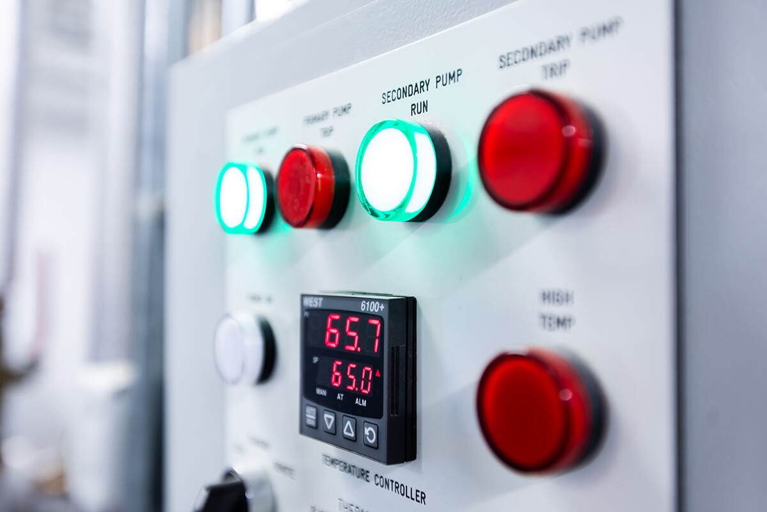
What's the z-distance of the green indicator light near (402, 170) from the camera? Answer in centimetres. ~22.6 cm
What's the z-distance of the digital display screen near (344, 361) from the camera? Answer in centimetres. ~24.7 cm
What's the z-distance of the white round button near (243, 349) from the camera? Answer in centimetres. ~28.5 cm
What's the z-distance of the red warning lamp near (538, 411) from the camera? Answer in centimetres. ~19.5 cm
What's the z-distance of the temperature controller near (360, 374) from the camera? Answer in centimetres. ~24.1 cm
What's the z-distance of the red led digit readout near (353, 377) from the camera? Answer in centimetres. ~24.3 cm
